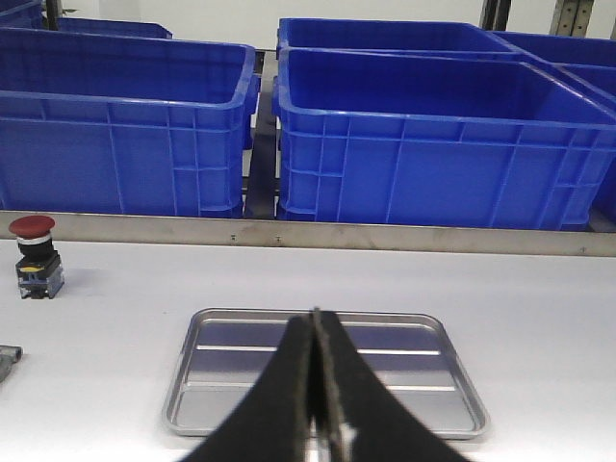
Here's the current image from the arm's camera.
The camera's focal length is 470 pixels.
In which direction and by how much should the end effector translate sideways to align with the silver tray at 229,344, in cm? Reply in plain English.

The TCP must translate sideways to align with the silver tray at 229,344, by 7.2 centimeters to the left.

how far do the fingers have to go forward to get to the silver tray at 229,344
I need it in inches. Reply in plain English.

Counting only the direction the gripper points, the silver tray at 229,344 is ahead of the jaw tips by 10.1 inches.

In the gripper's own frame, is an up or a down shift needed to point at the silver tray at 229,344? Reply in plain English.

In the end effector's frame, pointing straight at the silver tray at 229,344 requires the gripper to move down.

